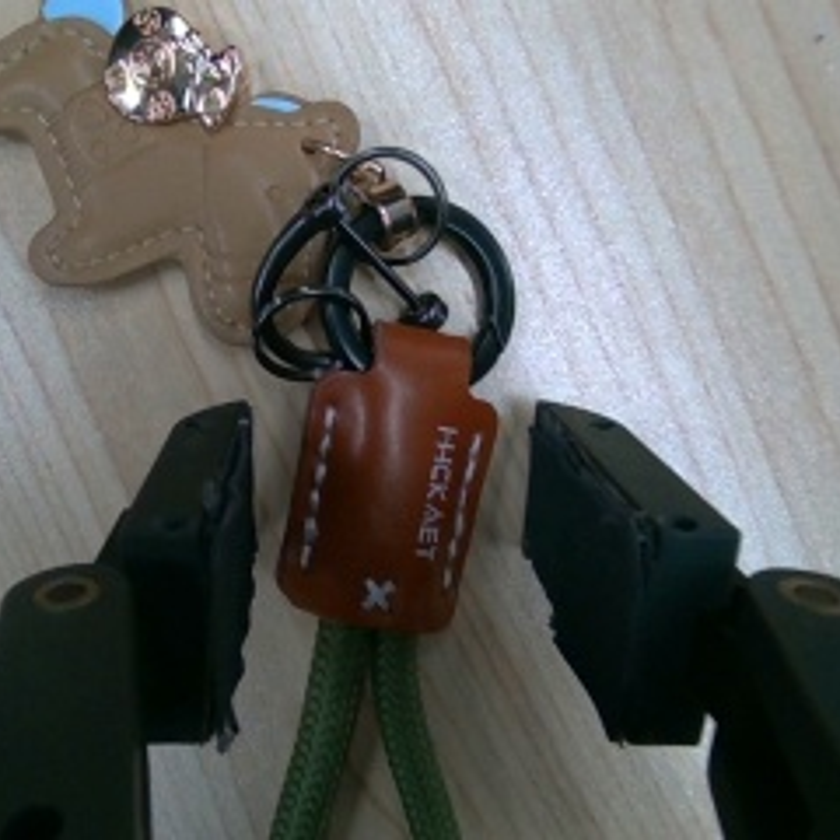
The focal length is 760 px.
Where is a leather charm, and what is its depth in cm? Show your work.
Position in the image: (397, 435)
Endpoints: (361, 626), (421, 331)
Apparent size = sqrt((421 - 361)**2 + (626 - 331)**2) = 301 px
True size ~ 3.9 cm
Depth = focal length * true size / apparent size = 760 * 3.9 / 301 = 9.8 cm
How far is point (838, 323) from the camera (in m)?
0.11
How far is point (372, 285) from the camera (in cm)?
10.9
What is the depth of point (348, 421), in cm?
9.8
